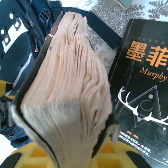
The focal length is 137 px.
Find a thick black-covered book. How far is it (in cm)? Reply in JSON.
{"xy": [66, 81], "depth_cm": 5.9}
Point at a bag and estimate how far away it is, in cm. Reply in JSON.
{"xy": [10, 31], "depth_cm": 38.7}
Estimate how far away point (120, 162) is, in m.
0.055
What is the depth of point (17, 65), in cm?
33.7
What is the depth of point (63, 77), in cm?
6.0
